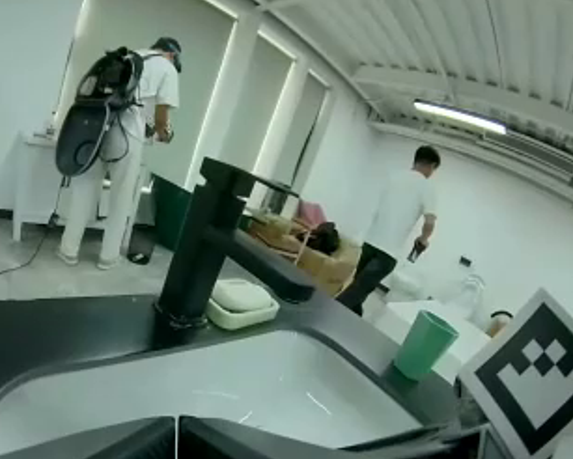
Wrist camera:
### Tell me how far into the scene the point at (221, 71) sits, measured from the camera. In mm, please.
3217

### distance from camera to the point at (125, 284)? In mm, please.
1771

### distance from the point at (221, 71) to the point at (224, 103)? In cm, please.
38.5

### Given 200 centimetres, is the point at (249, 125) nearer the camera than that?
No.

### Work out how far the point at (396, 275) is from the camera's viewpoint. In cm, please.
464.7

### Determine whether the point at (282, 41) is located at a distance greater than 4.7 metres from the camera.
No.

